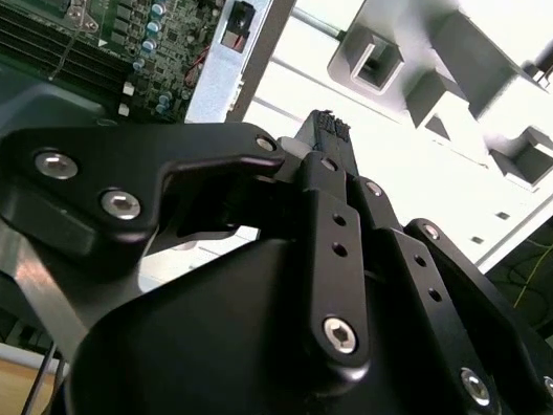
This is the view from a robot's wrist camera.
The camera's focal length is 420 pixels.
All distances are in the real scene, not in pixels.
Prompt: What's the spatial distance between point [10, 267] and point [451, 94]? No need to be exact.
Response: 31 centimetres.

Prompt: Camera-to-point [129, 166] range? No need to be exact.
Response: 9 centimetres.

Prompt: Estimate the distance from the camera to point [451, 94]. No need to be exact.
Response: 31 centimetres.

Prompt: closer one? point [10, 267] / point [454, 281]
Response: Point [10, 267].

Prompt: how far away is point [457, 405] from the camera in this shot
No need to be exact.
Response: 7 centimetres.

